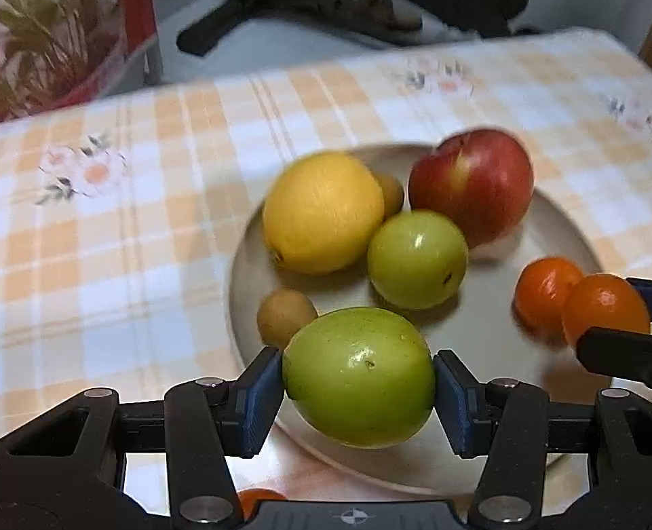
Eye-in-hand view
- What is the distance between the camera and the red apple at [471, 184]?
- 9.2 in.
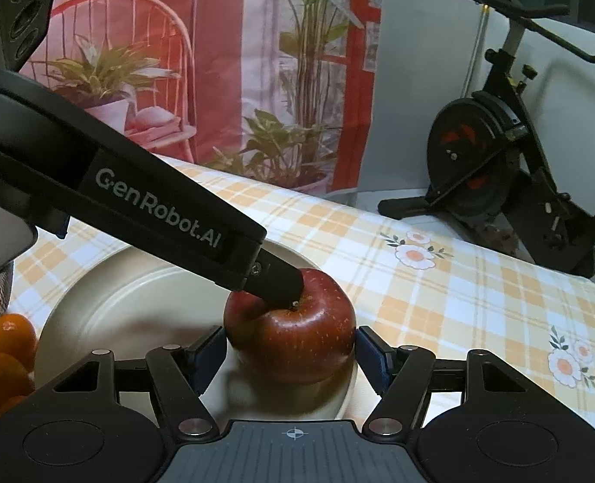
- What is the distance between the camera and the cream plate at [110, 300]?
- 8.1 in.
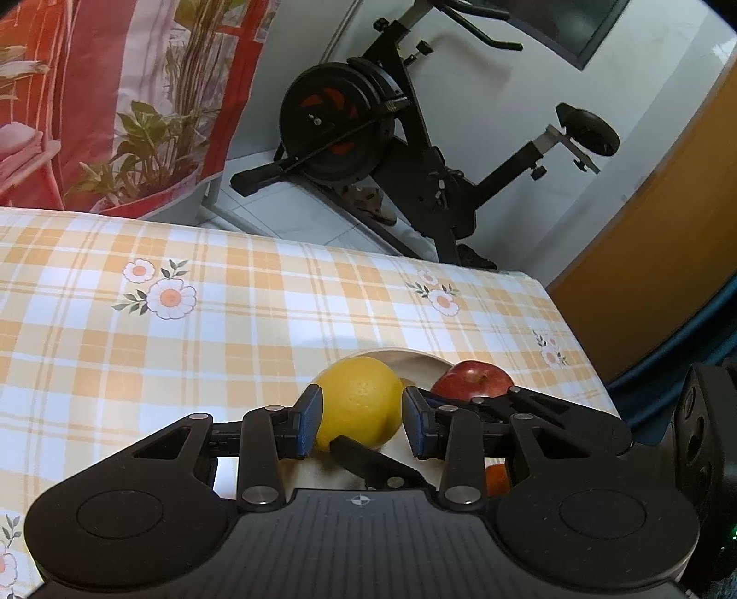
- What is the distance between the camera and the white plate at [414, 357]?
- 10.2 in.
